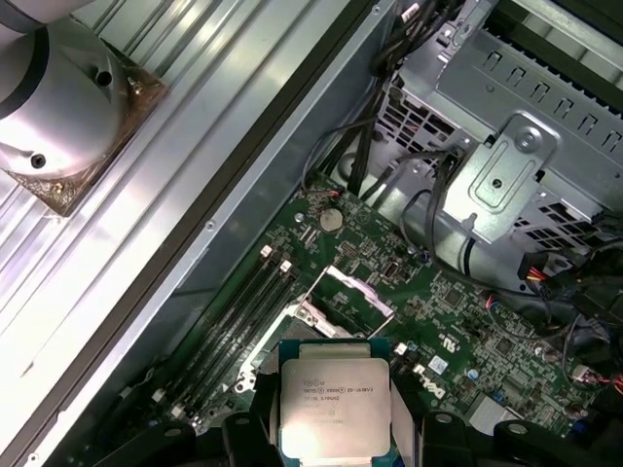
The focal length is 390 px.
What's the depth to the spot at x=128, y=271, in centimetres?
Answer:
36.1 cm.
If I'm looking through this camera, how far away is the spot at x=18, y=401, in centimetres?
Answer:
35.6 cm.
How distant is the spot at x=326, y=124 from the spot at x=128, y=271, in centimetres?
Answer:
23.1 cm.
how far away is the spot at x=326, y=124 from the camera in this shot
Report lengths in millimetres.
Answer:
285 mm.
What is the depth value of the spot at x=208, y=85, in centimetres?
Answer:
36.7 cm.
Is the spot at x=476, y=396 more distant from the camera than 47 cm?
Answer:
No.
